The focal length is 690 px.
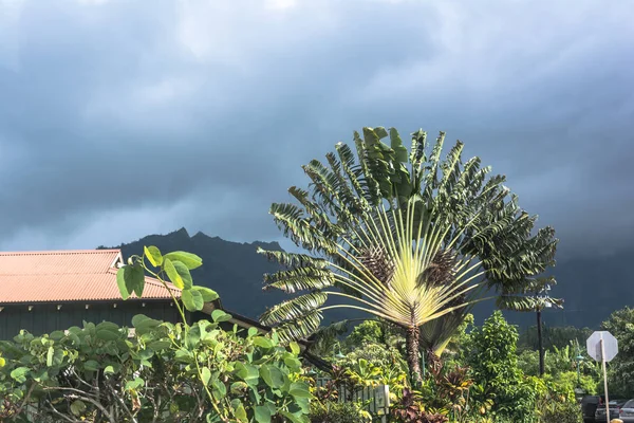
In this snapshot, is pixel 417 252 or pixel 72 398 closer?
pixel 72 398

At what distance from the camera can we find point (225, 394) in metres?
5.03

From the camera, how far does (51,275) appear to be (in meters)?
21.2

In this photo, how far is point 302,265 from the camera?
21562mm

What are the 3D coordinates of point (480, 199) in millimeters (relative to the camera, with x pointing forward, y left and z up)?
(24016, -5654, 421)

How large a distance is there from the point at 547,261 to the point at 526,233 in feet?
3.97

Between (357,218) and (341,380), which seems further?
(357,218)

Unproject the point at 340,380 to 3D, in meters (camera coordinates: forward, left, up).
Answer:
(16.69, -0.57, -4.06)

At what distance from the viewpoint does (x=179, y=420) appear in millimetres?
5297

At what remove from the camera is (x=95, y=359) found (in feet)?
16.4

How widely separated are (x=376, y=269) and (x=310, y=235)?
239cm

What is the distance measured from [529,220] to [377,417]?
11205mm

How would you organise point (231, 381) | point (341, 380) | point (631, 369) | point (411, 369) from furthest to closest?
point (631, 369) > point (411, 369) > point (341, 380) > point (231, 381)

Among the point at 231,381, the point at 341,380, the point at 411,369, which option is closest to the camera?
the point at 231,381

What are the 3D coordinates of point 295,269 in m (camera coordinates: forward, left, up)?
(21.30, 0.67, -1.77)

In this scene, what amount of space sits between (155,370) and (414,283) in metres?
16.9

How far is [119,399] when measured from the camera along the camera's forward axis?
5.11m

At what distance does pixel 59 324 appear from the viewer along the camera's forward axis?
1948 cm

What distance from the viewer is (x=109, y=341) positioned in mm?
4922

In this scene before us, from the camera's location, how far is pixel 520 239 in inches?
910

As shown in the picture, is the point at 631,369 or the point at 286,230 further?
the point at 631,369

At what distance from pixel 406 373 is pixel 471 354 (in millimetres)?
3222

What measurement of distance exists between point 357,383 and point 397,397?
3.90 ft
